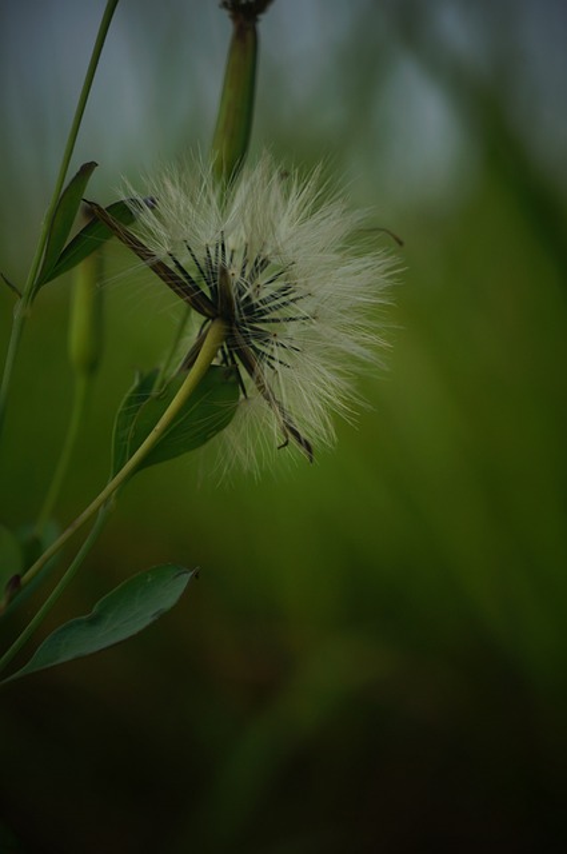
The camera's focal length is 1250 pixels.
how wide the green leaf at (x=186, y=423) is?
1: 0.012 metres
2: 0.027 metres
1: 0.012 metres
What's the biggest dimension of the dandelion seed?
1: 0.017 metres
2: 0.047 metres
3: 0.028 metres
2: 0.047 metres
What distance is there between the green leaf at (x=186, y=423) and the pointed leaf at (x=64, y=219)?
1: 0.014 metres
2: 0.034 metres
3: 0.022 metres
2: 0.034 metres
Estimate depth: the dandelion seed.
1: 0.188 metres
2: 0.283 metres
1: 0.188 metres
